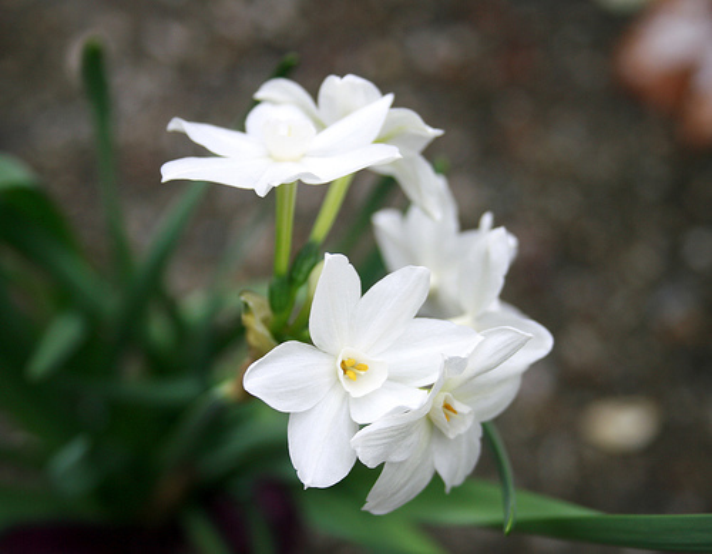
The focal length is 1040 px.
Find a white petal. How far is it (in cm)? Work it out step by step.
Pixel: (217, 171)
Opposite edges: (161, 170), (264, 171)
Size in the image = sqrt((264 - 161)**2 + (171 - 170)**2) = 103 px
True size ~ 1.5 cm
Depth = focal length * true size / size in the image = 1040 * 1.5 / 103 = 15.1 cm
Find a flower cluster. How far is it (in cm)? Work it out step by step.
Pixel: (398, 328)
Opposite edges: (286, 80), (449, 486)
Size in the image = sqrt((449 - 286)**2 + (486 - 80)**2) = 437 px
True size ~ 6.6 cm
Depth = focal length * true size / size in the image = 1040 * 6.6 / 437 = 15.7 cm
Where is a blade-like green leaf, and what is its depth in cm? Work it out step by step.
Pixel: (104, 150)
Opposite edges: (90, 39), (124, 278)
Size in the image = sqrt((124 - 90)**2 + (278 - 39)**2) = 241 px
True size ~ 5.1 cm
Depth = focal length * true size / size in the image = 1040 * 5.1 / 241 = 22.0 cm
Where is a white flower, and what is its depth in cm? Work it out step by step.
Pixel: (284, 147)
Opposite edges: (164, 164), (395, 147)
Size in the image = sqrt((395 - 164)**2 + (164 - 147)**2) = 232 px
True size ~ 3.6 cm
Depth = focal length * true size / size in the image = 1040 * 3.6 / 232 = 16.1 cm
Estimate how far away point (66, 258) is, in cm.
23.0
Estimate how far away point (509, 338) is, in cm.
15.3
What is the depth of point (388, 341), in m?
0.157
